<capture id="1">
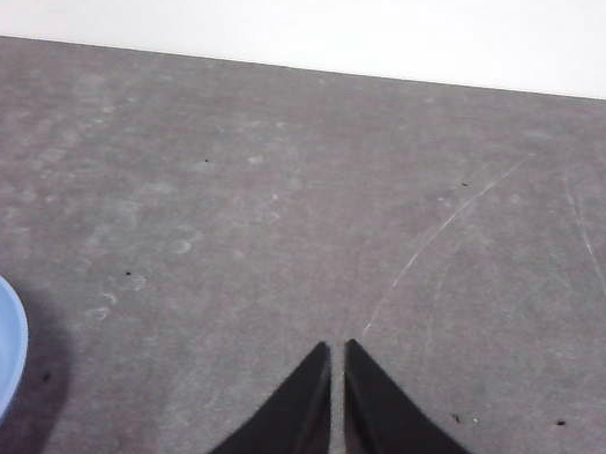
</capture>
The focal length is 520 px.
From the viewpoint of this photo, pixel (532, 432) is 9.7 inches away.
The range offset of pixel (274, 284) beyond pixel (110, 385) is 2.8 inches.
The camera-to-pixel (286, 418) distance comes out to 3.4 inches.
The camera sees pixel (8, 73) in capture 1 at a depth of 23.2 inches.
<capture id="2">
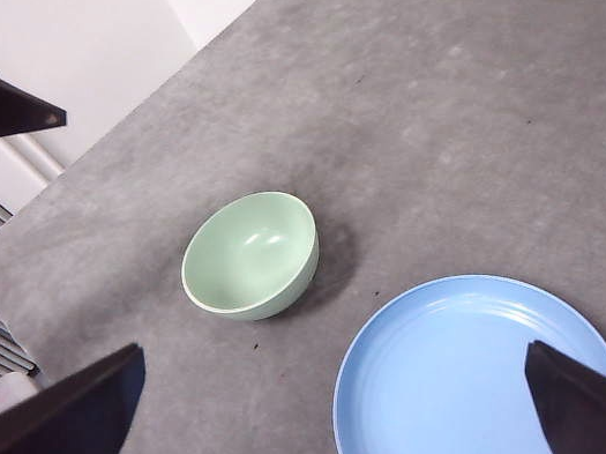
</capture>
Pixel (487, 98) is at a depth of 22.5 inches.
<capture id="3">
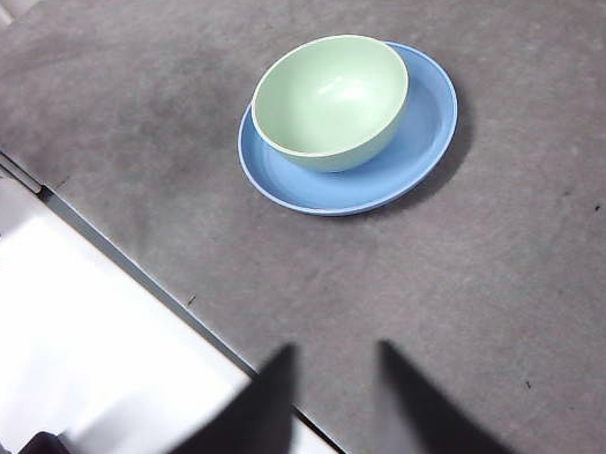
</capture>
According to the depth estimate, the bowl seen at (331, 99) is 19.7 inches from the camera.
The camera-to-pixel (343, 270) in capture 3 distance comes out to 16.4 inches.
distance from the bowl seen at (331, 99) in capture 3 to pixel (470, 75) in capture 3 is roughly 5.3 inches
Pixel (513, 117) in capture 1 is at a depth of 24.4 inches.
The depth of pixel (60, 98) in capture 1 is 21.3 inches.
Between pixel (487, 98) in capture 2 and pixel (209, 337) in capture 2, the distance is 15.5 inches.
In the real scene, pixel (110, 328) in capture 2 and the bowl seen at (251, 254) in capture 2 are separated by 6.6 inches, point to point.
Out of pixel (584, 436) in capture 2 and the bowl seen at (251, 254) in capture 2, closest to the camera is pixel (584, 436) in capture 2.
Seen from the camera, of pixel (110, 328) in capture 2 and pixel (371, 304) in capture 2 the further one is pixel (110, 328) in capture 2.
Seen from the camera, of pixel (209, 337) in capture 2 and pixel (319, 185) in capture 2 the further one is pixel (319, 185) in capture 2.
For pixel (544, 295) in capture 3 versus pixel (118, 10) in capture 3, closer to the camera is pixel (544, 295) in capture 3.
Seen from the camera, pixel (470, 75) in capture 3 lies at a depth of 19.3 inches.
